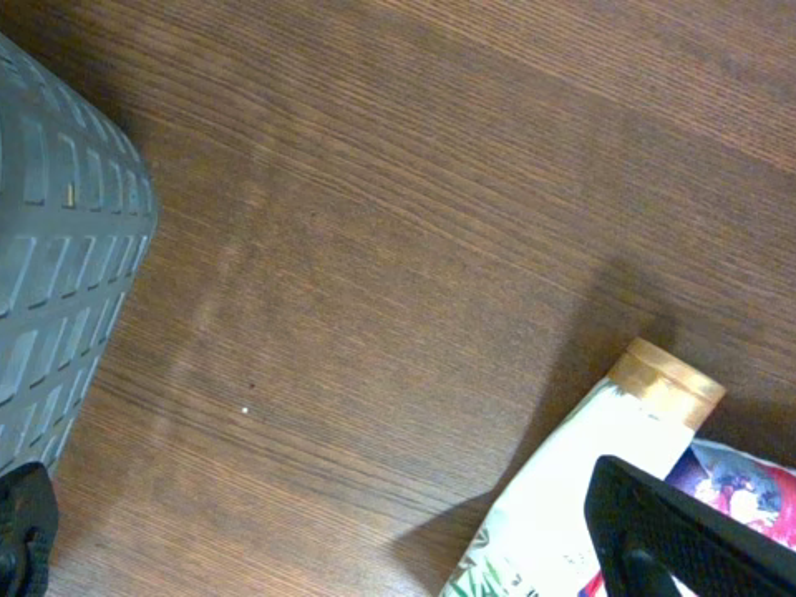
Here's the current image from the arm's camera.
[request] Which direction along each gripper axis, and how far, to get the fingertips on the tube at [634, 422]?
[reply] Right 15.6 centimeters, then down 10.1 centimeters, then forward 14.4 centimeters.
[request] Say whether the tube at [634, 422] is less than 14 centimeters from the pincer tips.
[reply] Nope.
